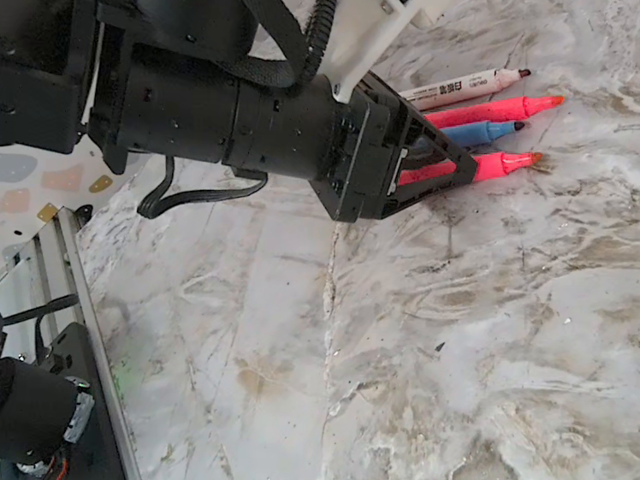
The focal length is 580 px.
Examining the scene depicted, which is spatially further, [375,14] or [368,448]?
[368,448]

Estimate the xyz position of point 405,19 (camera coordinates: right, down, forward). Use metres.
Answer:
(0.048, -0.112, 0.309)

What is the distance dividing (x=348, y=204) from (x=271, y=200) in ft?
0.67

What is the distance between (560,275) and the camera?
1.004 ft

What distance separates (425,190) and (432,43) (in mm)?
192

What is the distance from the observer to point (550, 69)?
38.9cm

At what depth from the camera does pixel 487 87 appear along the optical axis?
406 millimetres

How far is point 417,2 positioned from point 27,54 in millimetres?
177

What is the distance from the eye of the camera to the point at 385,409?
337 mm

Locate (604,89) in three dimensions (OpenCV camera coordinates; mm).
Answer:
(189, -95, 350)

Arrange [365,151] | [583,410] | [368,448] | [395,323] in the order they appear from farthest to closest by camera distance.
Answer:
[395,323], [368,448], [365,151], [583,410]

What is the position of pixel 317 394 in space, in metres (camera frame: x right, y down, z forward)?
(0.002, 0.091, 0.377)

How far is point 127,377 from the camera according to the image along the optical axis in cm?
51.1

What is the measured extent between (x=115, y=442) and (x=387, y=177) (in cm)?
29.1

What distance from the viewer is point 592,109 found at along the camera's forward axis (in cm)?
34.8

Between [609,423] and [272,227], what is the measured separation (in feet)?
1.03

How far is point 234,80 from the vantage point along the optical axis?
0.978ft

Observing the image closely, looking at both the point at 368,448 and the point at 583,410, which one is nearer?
the point at 583,410

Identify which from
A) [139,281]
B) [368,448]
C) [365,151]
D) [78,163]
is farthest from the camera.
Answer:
[78,163]

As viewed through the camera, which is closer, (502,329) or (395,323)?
(502,329)

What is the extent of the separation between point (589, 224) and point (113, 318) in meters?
0.43

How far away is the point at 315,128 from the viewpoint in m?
0.32

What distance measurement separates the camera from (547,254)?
0.32 metres
